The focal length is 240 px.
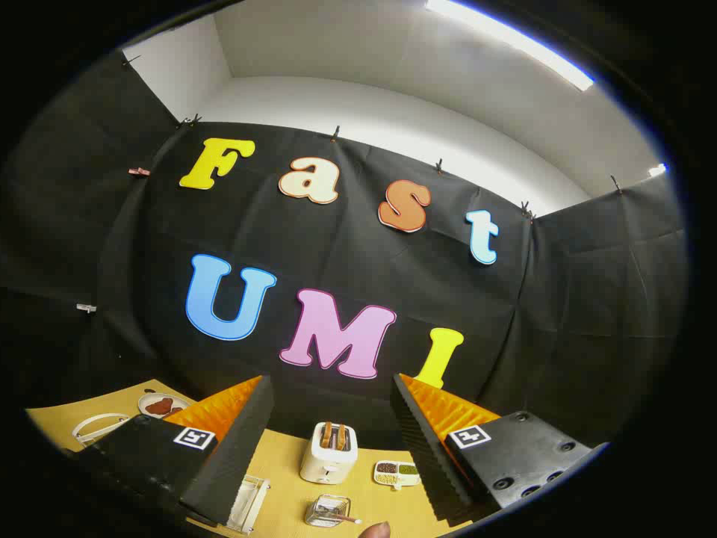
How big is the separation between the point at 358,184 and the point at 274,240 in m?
0.424

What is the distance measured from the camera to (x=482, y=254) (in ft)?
3.177

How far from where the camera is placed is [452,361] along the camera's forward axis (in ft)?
2.780

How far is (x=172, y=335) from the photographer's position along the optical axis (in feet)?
2.214

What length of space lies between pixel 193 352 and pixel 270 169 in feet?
2.813

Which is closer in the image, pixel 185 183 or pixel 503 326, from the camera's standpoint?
pixel 185 183

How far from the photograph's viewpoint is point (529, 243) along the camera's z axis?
3.432ft

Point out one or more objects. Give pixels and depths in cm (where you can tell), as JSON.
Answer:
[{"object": "spoon", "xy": [343, 518]}, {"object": "person", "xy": [375, 530]}, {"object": "tan table", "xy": [285, 456], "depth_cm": 50.1}]

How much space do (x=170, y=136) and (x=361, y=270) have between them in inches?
49.13

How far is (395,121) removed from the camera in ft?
3.674

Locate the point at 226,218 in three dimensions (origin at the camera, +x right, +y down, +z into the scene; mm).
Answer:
(-480, -220, 793)

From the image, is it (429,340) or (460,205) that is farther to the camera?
(460,205)

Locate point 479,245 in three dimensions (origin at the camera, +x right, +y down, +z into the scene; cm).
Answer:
(53.2, -12.1, 97.5)

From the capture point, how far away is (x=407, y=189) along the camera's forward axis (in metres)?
0.970

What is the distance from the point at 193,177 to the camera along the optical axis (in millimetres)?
791

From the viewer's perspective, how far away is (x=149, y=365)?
0.636 meters

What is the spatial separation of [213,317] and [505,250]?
1249 millimetres

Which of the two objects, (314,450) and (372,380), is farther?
(372,380)
